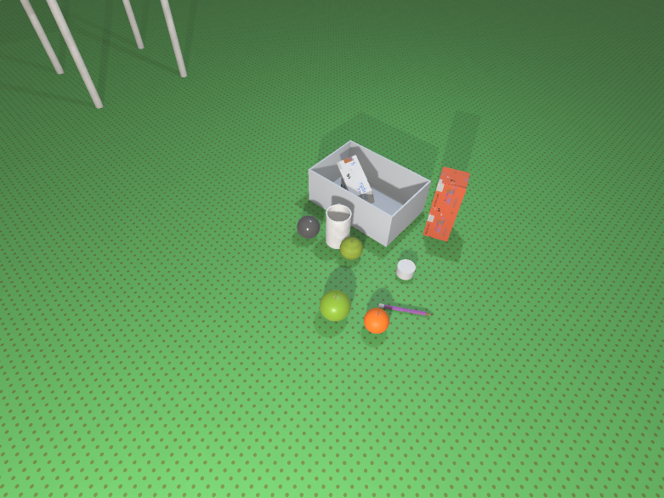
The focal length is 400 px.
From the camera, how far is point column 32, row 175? roughly 1.31m
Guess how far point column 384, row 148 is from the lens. roughly 1.45m
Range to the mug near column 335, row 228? roughly 1.07m
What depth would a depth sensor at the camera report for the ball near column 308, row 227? roughly 1.11m
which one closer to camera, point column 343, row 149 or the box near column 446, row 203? the box near column 446, row 203
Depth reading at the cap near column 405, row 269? roughly 1.06m
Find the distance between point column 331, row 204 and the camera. roughly 1.20m
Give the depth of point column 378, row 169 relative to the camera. roughly 1.26m
